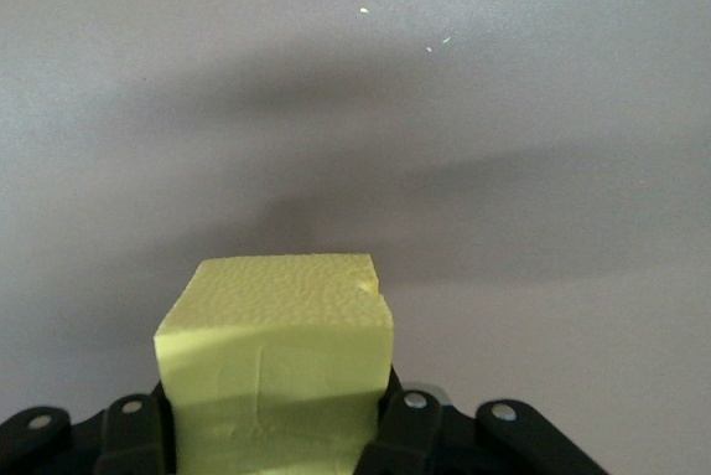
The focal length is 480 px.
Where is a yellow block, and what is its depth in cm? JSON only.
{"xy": [274, 344], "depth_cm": 11.3}
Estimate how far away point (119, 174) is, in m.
0.269
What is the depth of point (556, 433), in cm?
10.0
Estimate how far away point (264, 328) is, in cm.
11.3
